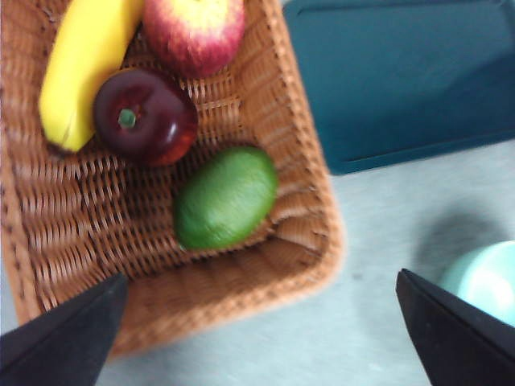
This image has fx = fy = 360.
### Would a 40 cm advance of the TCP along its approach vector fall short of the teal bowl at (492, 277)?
no

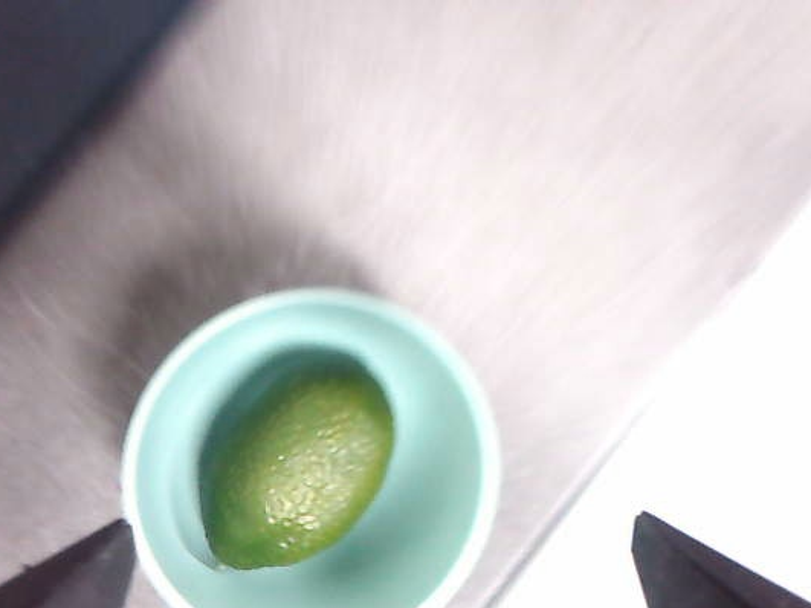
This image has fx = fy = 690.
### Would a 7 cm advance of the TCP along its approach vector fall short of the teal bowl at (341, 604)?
yes

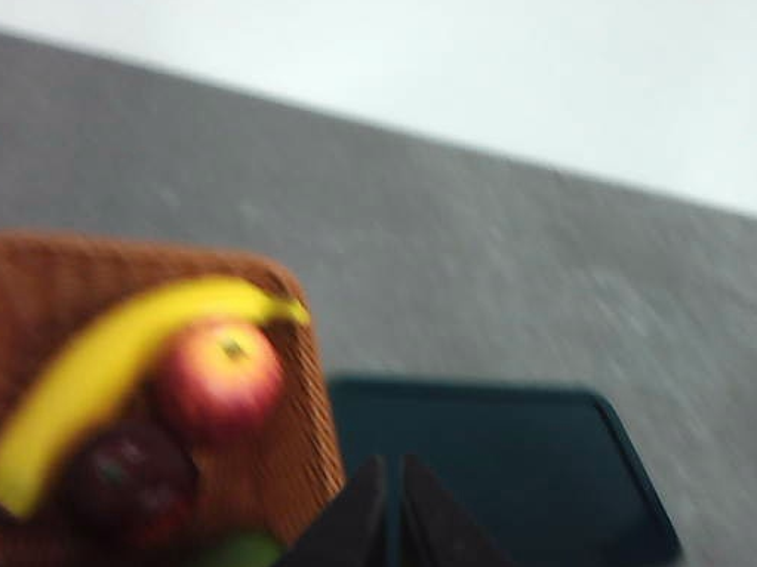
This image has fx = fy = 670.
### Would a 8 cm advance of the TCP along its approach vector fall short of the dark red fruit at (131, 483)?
yes

